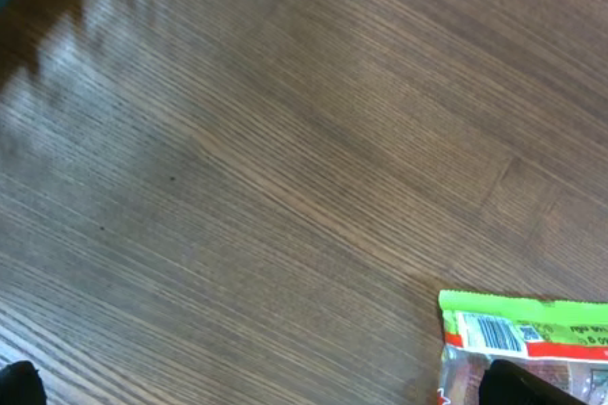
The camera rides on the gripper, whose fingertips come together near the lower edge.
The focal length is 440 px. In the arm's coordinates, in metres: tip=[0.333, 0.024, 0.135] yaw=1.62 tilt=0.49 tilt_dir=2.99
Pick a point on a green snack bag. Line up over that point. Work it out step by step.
Green snack bag: pixel (578, 342)
Where the gripper would land: (234, 298)
Error right in the picture: about 0.208 m
Error up in the picture: about -0.027 m
Picture right, in the arm's axes = (cos(yaw), sin(yaw)) = (cos(1.62), sin(1.62)) = (-0.049, 0.999)
Picture up, in the arm's axes = (-sin(yaw), cos(yaw)) = (-0.999, -0.049)
Move = error right * picture right + error up * picture up = 0.208 * (-0.049, 0.999) + (-0.027) * (-0.999, -0.049) = (0.017, 0.209) m
New position = tip + move = (0.333, 0.024) + (0.017, 0.209) = (0.350, 0.233) m
Length of the move = sqrt(0.017^2 + 0.209^2) = 0.210 m
Lined up before moving (within 0.02 m)? 0.210 >= 0.02, so no
